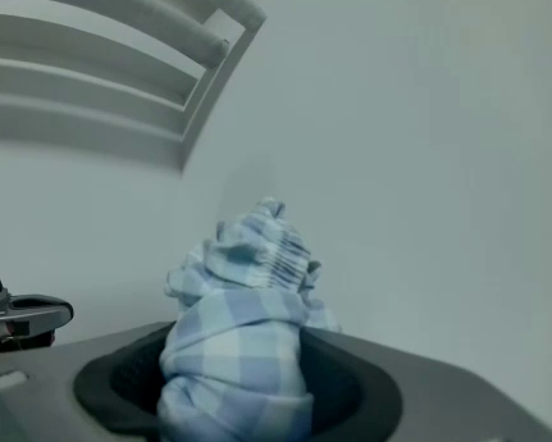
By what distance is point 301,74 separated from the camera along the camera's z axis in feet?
1.463

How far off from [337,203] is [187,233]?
1.836 feet

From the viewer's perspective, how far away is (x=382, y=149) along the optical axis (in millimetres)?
339

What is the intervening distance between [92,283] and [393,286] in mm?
771

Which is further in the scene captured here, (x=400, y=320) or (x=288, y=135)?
(x=288, y=135)

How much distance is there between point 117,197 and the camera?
0.526 m

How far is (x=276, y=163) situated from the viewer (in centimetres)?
47.4

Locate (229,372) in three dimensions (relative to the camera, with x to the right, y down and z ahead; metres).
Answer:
(-0.016, 0.062, 0.065)

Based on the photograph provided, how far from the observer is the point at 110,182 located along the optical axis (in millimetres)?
512

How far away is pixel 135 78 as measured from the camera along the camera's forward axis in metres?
0.619

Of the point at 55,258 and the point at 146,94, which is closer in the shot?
the point at 55,258

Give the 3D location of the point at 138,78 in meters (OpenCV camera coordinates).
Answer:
(-0.590, -0.671, 0.630)

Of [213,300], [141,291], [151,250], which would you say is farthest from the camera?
[151,250]

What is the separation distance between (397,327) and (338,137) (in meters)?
0.370

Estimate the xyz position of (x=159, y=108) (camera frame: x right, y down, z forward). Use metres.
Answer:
(-0.513, -0.534, 0.718)

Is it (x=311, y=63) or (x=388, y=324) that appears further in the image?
(x=311, y=63)

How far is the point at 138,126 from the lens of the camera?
24.58 inches

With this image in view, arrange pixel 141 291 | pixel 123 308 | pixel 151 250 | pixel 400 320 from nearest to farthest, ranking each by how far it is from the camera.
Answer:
pixel 400 320
pixel 123 308
pixel 141 291
pixel 151 250

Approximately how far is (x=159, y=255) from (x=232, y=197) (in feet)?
1.204

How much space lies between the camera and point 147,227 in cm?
60.7

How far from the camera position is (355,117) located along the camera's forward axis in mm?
369

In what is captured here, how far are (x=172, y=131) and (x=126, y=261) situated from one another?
61.1 cm

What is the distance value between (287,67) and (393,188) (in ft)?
1.422
